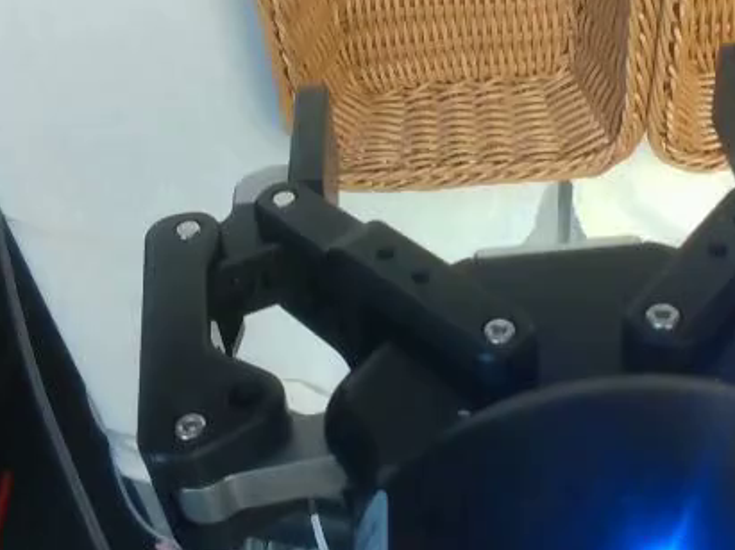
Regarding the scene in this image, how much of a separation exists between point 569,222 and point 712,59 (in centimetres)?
15.7

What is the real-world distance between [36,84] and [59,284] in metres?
0.186

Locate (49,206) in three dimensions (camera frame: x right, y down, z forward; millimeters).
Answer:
(-215, -47, 742)

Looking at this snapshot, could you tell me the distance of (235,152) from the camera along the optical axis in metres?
0.700

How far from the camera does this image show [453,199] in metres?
0.717

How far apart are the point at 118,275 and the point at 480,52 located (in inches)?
12.82

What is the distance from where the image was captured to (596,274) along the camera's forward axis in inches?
6.02

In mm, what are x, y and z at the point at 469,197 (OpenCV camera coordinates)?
(67, -51, 715)

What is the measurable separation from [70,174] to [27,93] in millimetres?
67

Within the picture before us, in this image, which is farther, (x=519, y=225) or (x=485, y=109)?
(x=519, y=225)

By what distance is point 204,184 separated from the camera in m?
0.722

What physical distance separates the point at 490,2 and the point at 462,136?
0.077 metres

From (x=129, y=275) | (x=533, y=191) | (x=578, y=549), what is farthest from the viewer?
(x=129, y=275)

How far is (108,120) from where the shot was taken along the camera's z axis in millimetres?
684

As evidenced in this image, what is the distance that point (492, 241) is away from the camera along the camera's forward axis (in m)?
0.745

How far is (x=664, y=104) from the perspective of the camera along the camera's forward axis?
577 mm

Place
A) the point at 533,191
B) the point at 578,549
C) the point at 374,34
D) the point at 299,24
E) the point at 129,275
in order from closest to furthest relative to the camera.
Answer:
the point at 578,549 → the point at 299,24 → the point at 374,34 → the point at 533,191 → the point at 129,275

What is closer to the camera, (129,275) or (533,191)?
(533,191)

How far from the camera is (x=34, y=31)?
25.00 inches

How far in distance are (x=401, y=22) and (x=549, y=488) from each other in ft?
1.721

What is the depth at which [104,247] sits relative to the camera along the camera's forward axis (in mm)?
771

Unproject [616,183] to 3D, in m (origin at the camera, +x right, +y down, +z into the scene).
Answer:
(0.161, -0.060, 0.700)

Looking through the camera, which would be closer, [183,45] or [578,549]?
[578,549]
